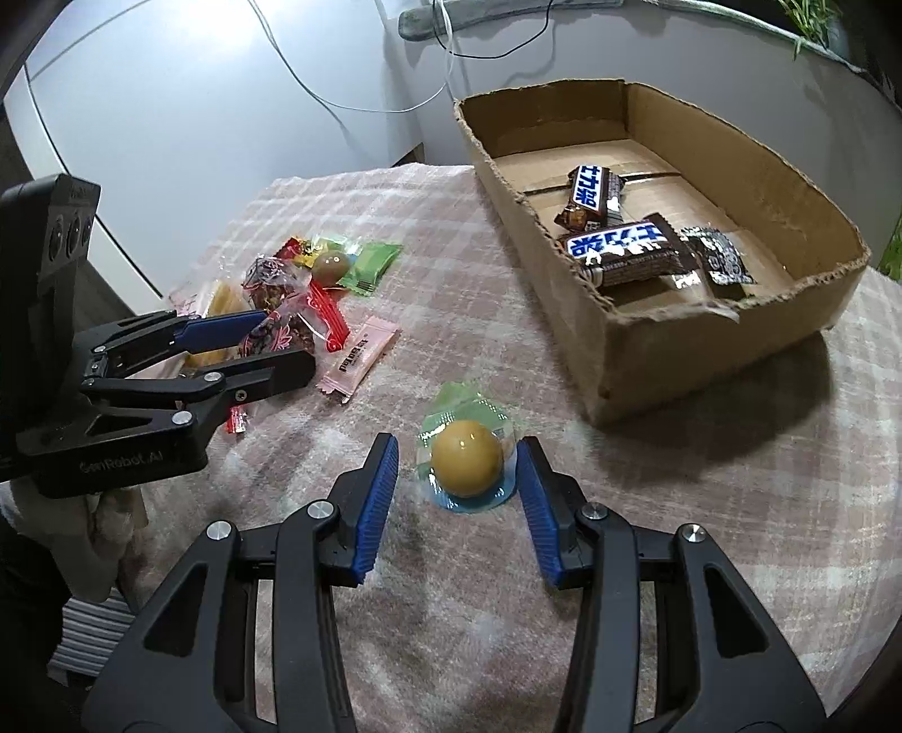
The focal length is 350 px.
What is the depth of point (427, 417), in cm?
14.3
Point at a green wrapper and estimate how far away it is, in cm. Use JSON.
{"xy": [467, 466], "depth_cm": 11.0}
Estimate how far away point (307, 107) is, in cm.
41.2
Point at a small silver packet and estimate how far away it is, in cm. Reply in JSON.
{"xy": [716, 257], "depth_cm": 13.2}
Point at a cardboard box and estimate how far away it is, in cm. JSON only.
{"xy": [705, 339], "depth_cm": 7.7}
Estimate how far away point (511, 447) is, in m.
0.127
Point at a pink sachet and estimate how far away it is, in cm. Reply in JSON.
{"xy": [358, 356], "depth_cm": 16.7}
